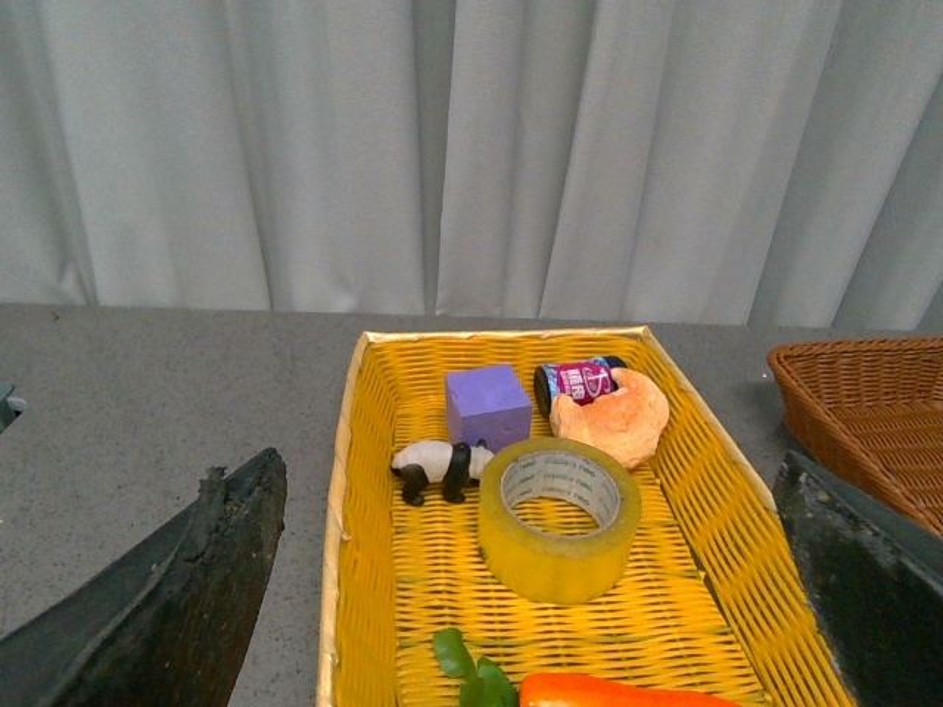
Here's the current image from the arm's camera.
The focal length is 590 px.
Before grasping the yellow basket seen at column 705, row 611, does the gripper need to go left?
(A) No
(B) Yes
A
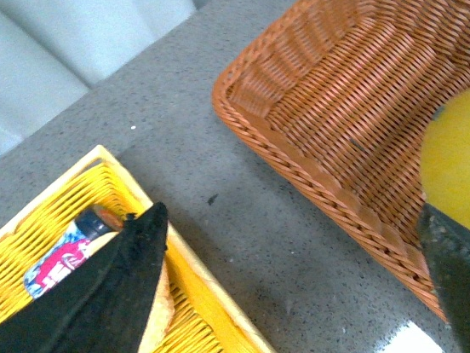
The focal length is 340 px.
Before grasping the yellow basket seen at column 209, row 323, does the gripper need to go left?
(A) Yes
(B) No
A
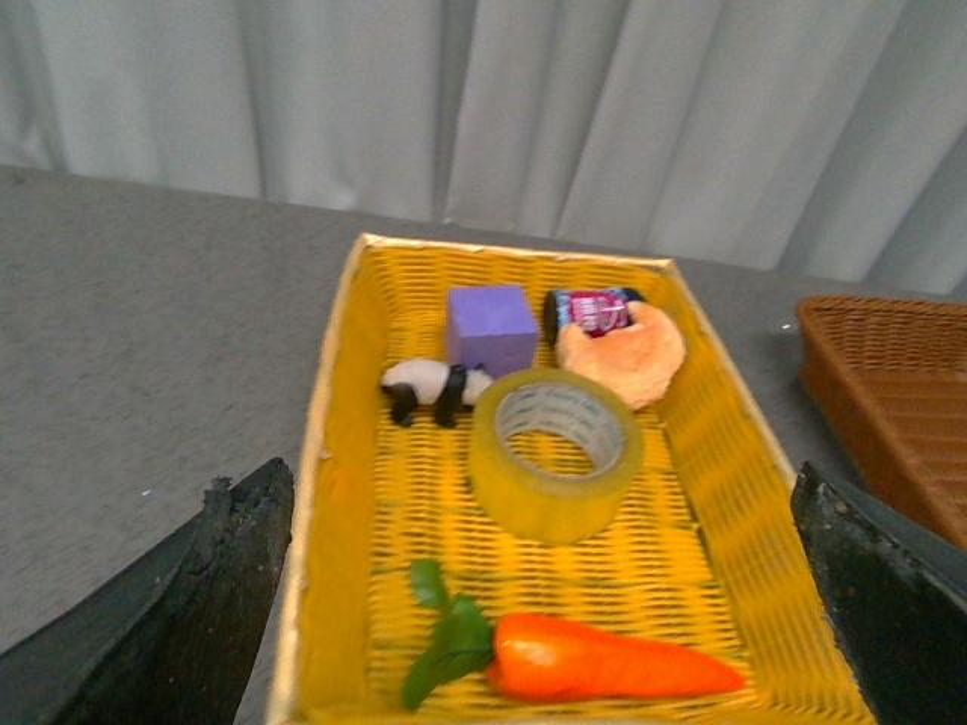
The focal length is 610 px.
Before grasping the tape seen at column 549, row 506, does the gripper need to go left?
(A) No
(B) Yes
A
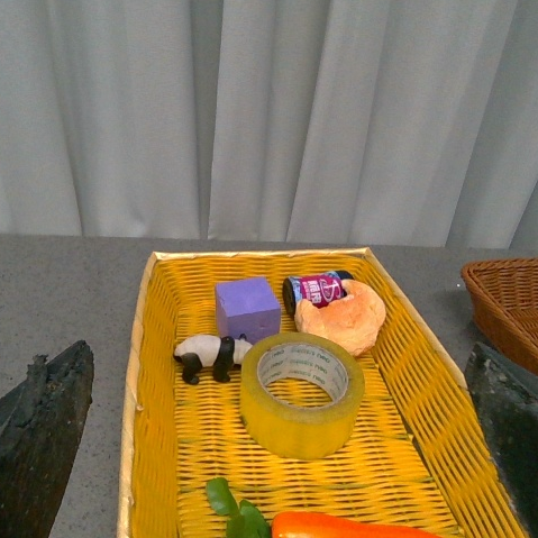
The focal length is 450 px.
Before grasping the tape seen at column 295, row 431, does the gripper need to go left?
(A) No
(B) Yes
A
